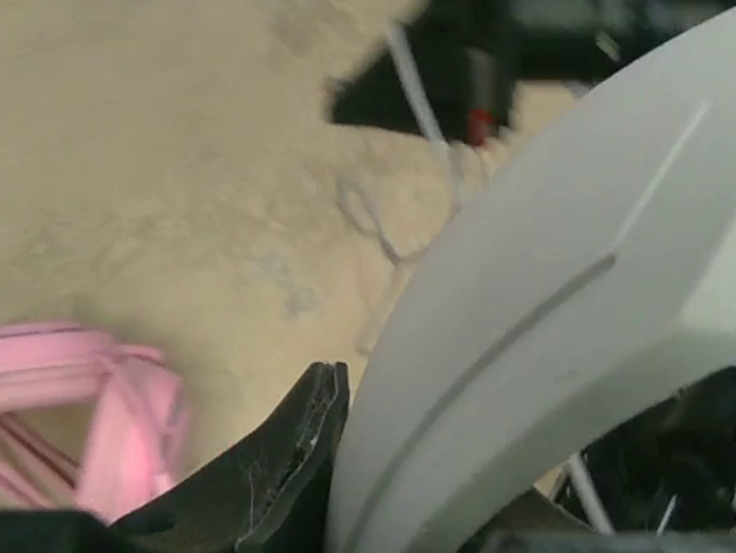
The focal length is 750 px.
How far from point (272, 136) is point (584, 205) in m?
0.56

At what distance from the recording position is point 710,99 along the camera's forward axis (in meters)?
0.06

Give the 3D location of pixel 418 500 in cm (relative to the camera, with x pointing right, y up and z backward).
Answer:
(0.5, -2.0, -6.7)

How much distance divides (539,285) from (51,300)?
0.50 m

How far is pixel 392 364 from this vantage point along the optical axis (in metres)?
0.08

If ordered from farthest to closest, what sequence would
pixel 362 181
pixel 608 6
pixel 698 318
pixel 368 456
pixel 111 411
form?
pixel 362 181, pixel 111 411, pixel 608 6, pixel 368 456, pixel 698 318

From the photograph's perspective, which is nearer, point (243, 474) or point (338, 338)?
point (243, 474)

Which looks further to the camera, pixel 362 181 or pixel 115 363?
pixel 362 181

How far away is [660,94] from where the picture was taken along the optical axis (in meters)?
0.07

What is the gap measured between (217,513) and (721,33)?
0.07 metres

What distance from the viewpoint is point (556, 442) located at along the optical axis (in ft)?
0.20

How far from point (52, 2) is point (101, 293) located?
0.24 metres

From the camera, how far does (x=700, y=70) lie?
6.6cm

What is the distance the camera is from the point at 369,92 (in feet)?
1.25

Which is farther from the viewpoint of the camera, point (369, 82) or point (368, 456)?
point (369, 82)

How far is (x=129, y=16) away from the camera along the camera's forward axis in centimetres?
60.4

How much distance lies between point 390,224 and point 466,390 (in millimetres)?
554

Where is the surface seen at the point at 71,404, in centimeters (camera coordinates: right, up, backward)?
(-16.1, -6.9, -41.9)

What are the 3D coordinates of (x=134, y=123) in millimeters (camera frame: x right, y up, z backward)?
(-177, 117, -576)

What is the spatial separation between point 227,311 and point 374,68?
245 mm

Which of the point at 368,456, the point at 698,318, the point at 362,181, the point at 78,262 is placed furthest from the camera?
the point at 362,181

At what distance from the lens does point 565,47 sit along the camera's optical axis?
1.060 feet

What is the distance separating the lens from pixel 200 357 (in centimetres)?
53.6
